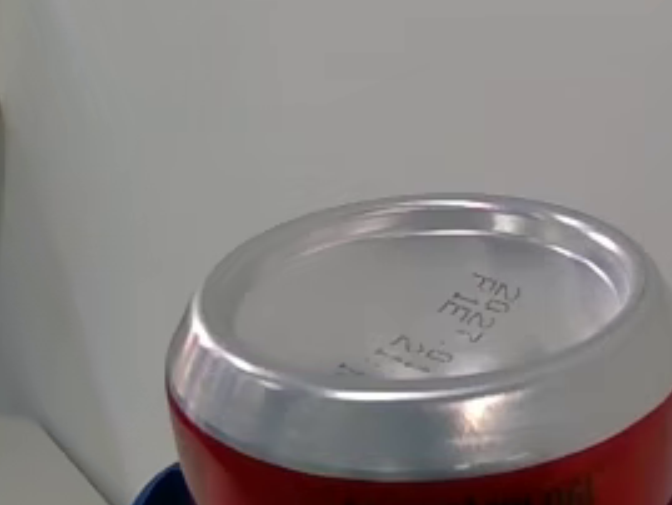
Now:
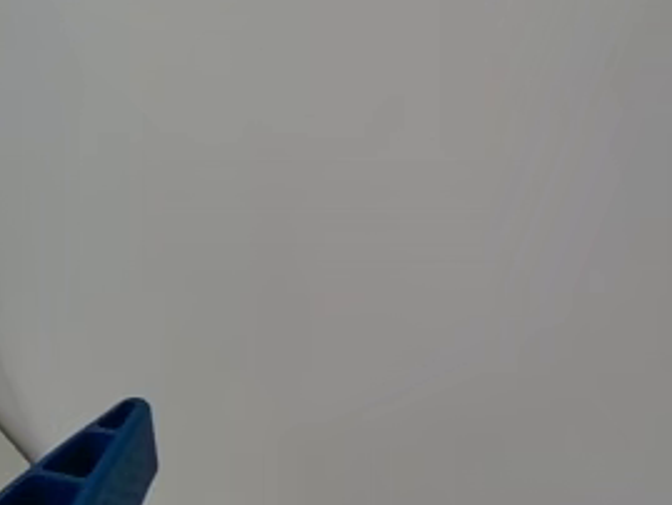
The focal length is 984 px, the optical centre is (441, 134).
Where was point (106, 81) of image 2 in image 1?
[289, 178]
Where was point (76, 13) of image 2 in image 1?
[268, 120]
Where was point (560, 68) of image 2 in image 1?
out of view
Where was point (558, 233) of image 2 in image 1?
out of view
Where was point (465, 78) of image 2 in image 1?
[640, 205]
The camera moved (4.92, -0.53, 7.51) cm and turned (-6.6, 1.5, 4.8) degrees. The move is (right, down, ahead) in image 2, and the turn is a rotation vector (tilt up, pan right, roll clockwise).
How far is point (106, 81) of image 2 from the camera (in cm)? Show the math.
Match in image 1: (289, 178)
Lens distortion: small
Without the rotation = (289, 178) rotated by (6.6, -1.5, -4.8) degrees = (262, 78)
Parallax in x = 262 - 106 = 156 px
Pixels from centre = 262 - 441 = -179 px
Depth = (focal length * move right - pixels from centre * move ahead) / parallax = (984 * 4.92 - (-179) * 7.51) / 156 = (4841.28 - (-1344.29)) / 156 = 6185.57 / 156 = 39.7 cm
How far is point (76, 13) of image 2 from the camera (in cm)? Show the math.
Match in image 1: (268, 120)
Lens distortion: small
Without the rotation = (268, 120) rotated by (6.6, -1.5, -4.8) degrees = (235, 22)
Parallax in x = 235 - 76 = 159 px
Pixels from centre = 235 - 441 = -206 px
Depth = (focal length * move right - pixels from centre * move ahead) / parallax = (984 * 4.92 - (-206) * 7.51) / 159 = (4841.28 - (-1547.06)) / 159 = 6388.34 / 159 = 40.2 cm
